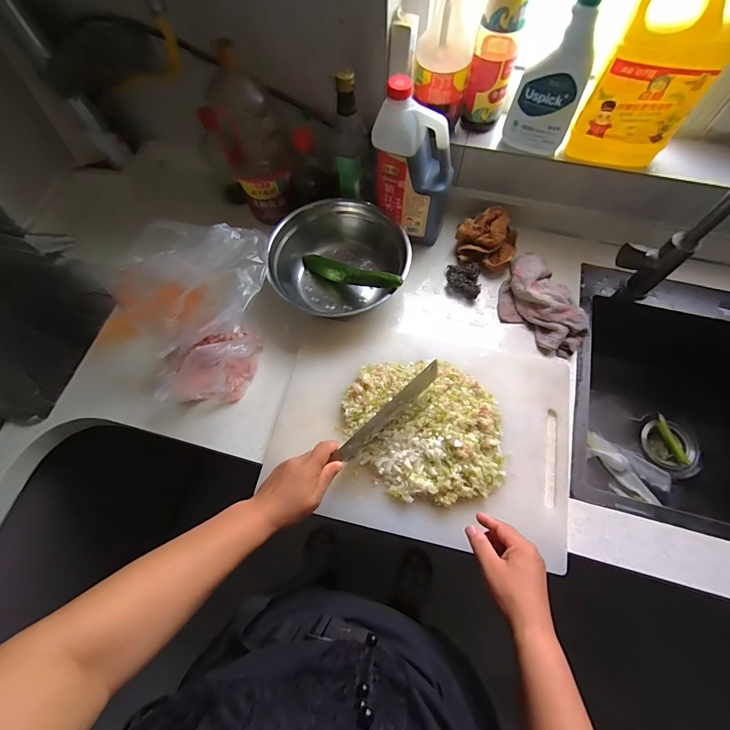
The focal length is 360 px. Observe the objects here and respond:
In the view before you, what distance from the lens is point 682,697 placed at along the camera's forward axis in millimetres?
1220

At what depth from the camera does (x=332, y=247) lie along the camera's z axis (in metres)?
0.743

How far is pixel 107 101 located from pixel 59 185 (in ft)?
0.746

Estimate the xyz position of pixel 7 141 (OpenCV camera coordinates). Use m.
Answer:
(-0.731, -0.457, 0.736)

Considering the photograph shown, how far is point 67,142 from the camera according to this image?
2.650 feet

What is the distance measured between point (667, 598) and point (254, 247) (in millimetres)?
1845

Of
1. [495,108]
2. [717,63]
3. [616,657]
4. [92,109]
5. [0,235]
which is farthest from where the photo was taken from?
[616,657]

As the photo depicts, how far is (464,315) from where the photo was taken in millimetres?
698

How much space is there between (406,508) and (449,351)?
0.935 ft

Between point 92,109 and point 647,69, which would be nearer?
point 647,69

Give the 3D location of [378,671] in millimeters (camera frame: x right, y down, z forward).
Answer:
(11, 243, 285)

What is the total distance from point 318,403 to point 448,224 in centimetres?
49.4

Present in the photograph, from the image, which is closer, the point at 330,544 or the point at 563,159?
the point at 563,159

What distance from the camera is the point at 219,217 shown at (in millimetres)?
885

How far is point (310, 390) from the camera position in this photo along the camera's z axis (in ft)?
2.060

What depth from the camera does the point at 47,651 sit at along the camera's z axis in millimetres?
264

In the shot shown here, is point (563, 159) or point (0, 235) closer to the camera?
point (563, 159)

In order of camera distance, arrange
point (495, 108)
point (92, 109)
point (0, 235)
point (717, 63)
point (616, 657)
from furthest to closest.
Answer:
point (616, 657)
point (0, 235)
point (92, 109)
point (495, 108)
point (717, 63)

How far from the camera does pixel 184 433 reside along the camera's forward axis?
2.081ft

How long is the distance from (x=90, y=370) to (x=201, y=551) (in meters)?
0.531

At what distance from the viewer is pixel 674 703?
121.2cm

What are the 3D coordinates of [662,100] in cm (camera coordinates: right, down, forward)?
(44.5, -39.5, 53.9)

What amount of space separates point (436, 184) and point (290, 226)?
282mm
